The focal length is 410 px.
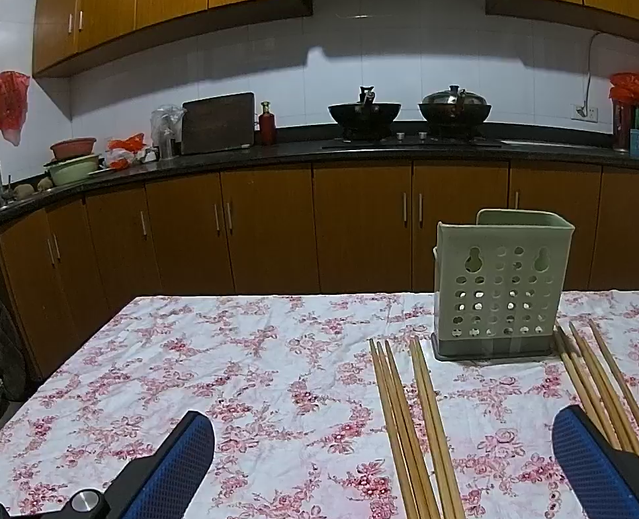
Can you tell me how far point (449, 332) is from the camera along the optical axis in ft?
1.276

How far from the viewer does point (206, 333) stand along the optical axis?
0.497 meters

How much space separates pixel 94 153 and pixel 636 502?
2771 mm

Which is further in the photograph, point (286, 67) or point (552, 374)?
point (286, 67)

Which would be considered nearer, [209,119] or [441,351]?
[441,351]

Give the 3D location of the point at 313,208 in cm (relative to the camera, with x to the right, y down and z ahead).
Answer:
(-2.7, -20.0, 160.2)

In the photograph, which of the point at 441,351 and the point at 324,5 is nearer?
the point at 441,351

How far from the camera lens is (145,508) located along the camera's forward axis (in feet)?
0.239

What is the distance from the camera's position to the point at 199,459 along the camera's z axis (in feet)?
0.341

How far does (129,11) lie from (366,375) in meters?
2.128

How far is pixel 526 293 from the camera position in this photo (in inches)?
14.27

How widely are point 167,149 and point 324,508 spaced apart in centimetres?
219.7

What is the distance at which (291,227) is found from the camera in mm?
1640

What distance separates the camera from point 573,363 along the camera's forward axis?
1.147 ft

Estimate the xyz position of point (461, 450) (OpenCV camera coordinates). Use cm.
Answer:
(10.5, 14.6, 27.4)

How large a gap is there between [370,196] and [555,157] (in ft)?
2.490

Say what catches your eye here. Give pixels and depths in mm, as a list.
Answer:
- kitchen counter (385, 151): 1483 mm
- pale green perforated utensil holder (503, 284): 361 mm
- floral cloth (266, 395): 369 mm

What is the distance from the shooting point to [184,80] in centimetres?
207.4
